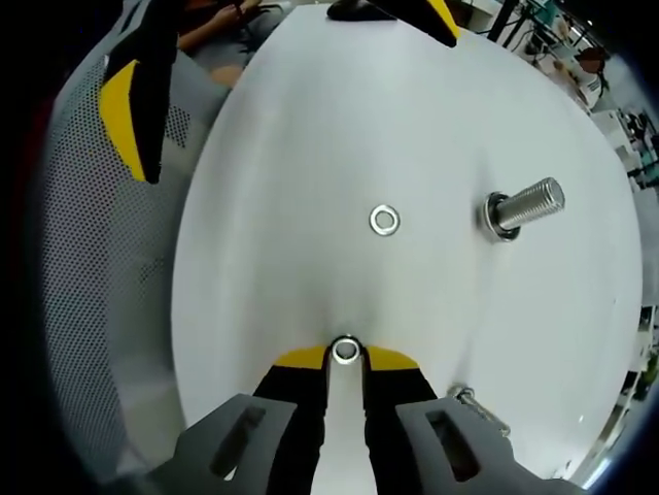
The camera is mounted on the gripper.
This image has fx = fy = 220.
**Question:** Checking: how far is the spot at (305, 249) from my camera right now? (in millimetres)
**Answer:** 133 mm

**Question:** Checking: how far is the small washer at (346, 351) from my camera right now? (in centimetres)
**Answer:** 12.3 cm

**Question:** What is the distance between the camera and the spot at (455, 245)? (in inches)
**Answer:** 5.2 in

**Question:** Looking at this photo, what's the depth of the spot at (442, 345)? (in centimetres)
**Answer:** 12.3 cm

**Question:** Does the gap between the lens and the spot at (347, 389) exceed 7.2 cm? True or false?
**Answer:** True

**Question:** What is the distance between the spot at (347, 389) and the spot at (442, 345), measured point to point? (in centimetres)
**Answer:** 6.8 cm

